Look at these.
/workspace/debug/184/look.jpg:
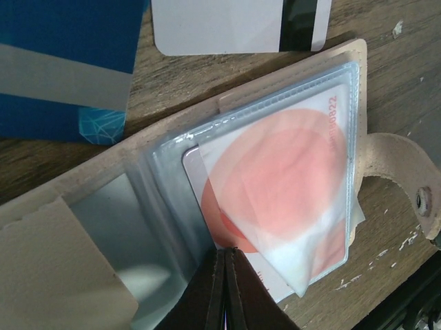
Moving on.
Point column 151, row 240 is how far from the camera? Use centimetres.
7.3 centimeters
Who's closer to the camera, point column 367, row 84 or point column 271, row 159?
point column 271, row 159
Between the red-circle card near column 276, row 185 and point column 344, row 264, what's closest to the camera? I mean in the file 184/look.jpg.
the red-circle card near column 276, row 185
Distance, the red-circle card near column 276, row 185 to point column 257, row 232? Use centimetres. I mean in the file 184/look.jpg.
1.7 centimeters
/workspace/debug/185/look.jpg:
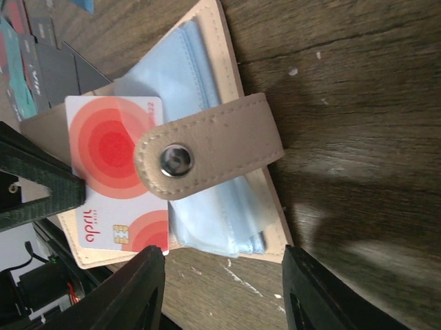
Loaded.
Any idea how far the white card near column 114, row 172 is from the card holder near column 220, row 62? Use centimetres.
8.4 centimeters
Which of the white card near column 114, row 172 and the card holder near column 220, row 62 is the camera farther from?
the white card
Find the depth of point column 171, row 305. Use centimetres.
20.5 centimeters
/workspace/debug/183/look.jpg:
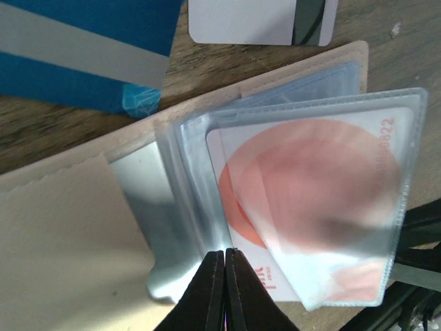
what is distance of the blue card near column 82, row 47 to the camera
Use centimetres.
6.0 centimeters
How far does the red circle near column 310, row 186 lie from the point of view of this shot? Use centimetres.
8.0 centimeters
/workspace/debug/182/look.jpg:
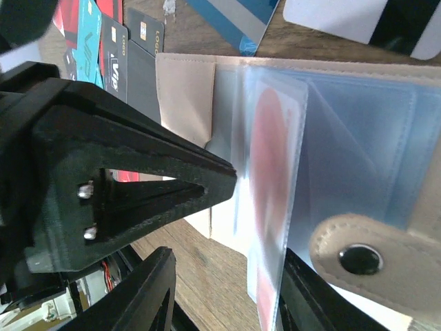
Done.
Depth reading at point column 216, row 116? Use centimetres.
13.7 centimeters
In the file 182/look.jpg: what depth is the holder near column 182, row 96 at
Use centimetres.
15.1 centimeters
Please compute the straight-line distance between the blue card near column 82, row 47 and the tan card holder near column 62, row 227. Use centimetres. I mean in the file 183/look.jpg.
4.3 centimeters
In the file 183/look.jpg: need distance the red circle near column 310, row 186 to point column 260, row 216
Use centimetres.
1.8 centimeters
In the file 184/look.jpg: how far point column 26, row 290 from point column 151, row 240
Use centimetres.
2.9 centimeters
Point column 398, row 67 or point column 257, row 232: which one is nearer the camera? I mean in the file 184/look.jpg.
point column 257, row 232
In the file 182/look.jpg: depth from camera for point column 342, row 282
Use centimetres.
7.0 centimeters
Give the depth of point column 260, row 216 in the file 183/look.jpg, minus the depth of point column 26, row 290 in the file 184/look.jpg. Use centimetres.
3.2 centimeters
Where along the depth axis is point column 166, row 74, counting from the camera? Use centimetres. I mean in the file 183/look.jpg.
7.2 centimeters
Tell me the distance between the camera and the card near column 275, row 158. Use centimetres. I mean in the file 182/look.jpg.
9.4 centimeters
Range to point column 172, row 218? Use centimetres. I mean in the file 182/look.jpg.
12.2 centimeters
